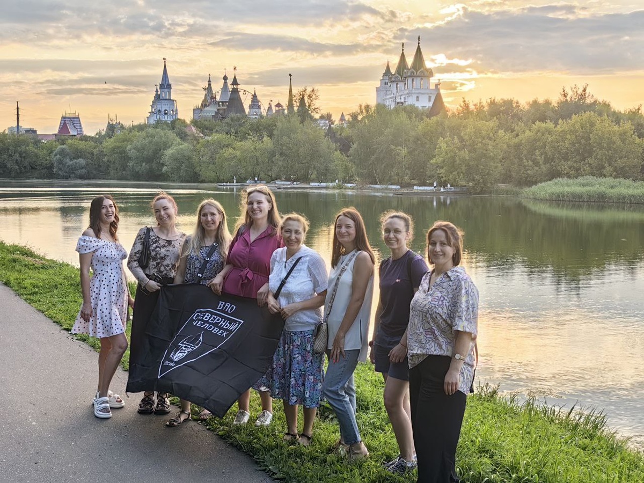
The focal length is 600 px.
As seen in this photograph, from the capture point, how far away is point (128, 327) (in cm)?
711

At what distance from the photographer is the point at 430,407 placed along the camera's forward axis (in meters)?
3.02

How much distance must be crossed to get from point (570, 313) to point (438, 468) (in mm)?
9222

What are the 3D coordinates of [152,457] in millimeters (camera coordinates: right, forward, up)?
(-1023, 3631, -1301)

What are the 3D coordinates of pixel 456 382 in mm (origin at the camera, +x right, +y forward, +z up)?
(657, 2934, -685)

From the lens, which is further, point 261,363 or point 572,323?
point 572,323

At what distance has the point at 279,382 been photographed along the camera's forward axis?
3.91 meters

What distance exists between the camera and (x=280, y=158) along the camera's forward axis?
217 feet

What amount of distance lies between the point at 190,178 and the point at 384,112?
1112 inches

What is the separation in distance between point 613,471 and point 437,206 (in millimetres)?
35058

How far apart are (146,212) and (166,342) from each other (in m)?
27.8

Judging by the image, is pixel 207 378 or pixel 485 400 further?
pixel 485 400

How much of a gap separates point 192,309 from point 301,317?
2.90ft

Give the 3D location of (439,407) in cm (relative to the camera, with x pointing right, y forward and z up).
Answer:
(59, 301, -83)

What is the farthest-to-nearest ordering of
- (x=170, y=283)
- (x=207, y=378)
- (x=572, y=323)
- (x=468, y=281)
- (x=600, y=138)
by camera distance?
(x=600, y=138)
(x=572, y=323)
(x=170, y=283)
(x=207, y=378)
(x=468, y=281)

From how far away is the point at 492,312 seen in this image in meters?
11.2

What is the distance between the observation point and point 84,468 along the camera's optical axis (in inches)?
137

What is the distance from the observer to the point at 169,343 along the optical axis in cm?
414

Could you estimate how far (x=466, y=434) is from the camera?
13.2 feet

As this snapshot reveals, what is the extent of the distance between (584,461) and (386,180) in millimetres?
57362

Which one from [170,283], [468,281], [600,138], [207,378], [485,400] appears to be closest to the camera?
[468,281]

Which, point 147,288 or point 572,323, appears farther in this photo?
point 572,323

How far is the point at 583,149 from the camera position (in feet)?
169
